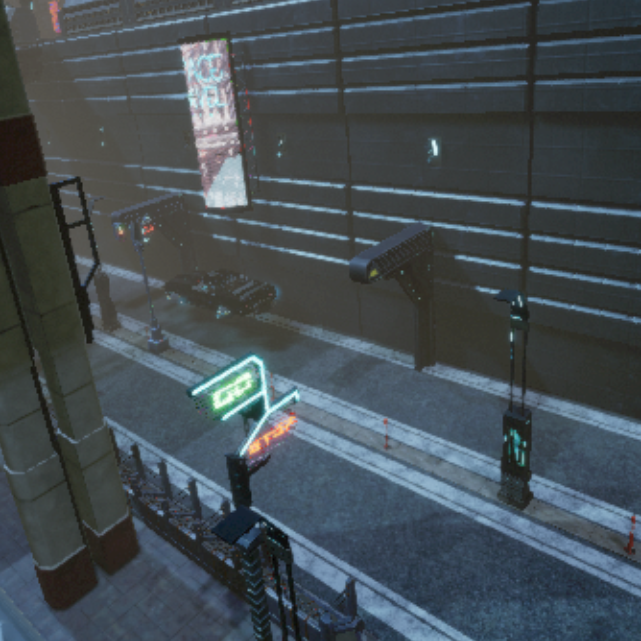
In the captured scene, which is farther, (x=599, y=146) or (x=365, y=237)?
(x=365, y=237)

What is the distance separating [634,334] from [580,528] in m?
5.33

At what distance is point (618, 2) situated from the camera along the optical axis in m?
13.9

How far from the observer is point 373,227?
20738 millimetres

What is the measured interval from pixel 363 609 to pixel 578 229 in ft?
35.0

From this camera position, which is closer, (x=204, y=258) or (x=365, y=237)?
(x=365, y=237)

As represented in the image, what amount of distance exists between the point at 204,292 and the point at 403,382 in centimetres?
895

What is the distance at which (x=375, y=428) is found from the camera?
18516 mm

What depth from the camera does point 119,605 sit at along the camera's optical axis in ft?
44.2

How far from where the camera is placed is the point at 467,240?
1878cm

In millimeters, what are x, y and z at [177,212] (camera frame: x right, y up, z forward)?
(-6382, 4839, 26226)

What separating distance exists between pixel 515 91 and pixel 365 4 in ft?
17.0

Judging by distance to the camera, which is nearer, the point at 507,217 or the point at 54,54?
the point at 507,217

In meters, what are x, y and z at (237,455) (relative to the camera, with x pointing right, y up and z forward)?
(-1.33, -2.03, 9.53)

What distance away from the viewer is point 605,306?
17.1m

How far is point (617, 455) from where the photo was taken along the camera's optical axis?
16892 mm

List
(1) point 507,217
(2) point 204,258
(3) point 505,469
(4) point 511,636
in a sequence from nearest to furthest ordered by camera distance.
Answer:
(4) point 511,636, (3) point 505,469, (1) point 507,217, (2) point 204,258

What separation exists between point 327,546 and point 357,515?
1.19m

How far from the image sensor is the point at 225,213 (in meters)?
23.5

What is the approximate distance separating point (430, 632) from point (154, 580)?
597 cm

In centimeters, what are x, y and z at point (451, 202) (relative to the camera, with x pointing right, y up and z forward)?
(382, 359, 1855)

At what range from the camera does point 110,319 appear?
83.2ft

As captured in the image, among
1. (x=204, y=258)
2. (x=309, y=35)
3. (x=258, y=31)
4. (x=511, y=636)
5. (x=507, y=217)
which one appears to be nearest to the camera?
(x=511, y=636)
